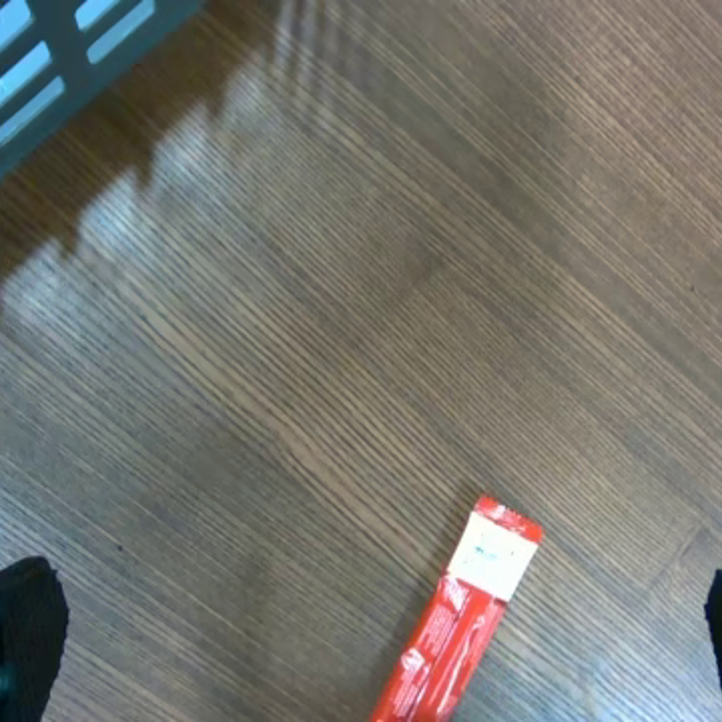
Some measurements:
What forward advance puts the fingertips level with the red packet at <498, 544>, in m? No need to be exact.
Approximately 0.13 metres.
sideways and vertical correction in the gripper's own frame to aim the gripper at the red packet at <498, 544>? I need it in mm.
44 millimetres to the right, then 106 millimetres down.
